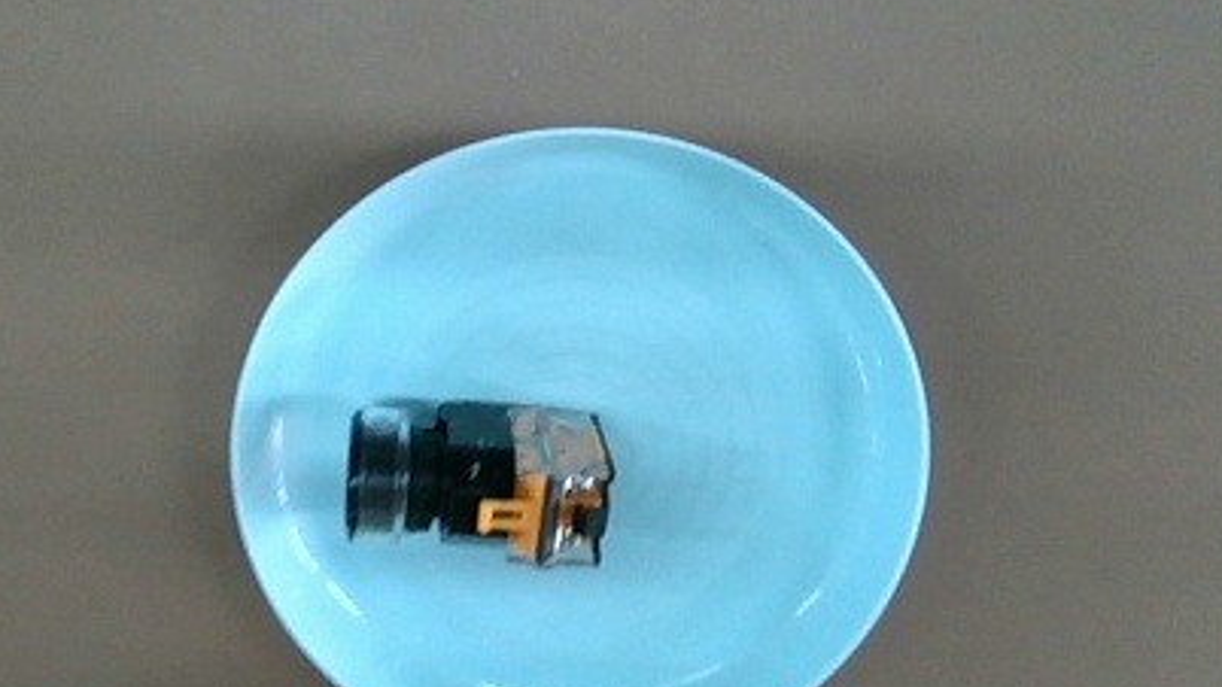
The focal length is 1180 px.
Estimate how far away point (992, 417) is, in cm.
32.5
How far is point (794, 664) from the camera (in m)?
0.331
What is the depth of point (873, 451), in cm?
31.7
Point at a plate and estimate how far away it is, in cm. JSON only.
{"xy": [624, 275], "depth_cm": 31.6}
